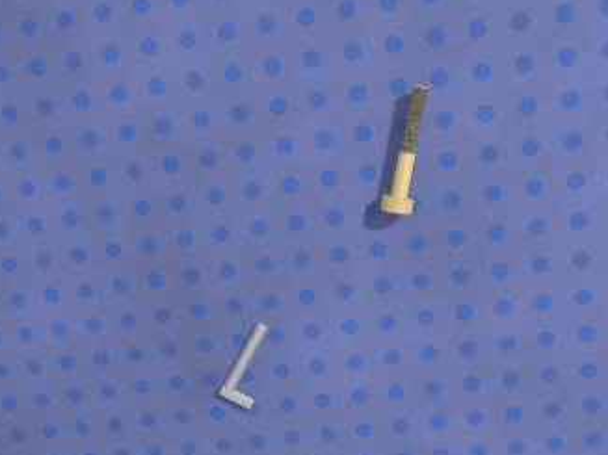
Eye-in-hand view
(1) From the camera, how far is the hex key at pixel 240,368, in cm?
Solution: 25.2 cm
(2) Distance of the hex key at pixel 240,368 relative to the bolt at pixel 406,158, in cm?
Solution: 10.4 cm
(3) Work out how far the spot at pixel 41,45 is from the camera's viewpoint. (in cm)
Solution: 23.8 cm
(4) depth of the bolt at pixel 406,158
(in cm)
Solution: 23.4 cm
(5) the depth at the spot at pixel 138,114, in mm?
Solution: 241 mm
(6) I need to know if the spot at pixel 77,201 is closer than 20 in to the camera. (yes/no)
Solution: Yes
